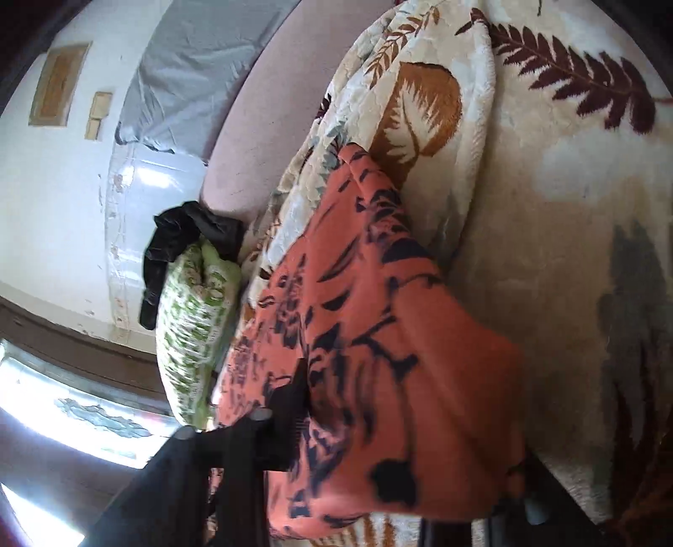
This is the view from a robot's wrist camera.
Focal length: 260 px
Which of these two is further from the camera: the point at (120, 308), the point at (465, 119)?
point at (120, 308)
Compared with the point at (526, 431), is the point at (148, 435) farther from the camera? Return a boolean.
true
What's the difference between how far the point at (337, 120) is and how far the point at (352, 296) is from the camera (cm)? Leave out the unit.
18.8
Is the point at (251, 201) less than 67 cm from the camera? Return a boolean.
true
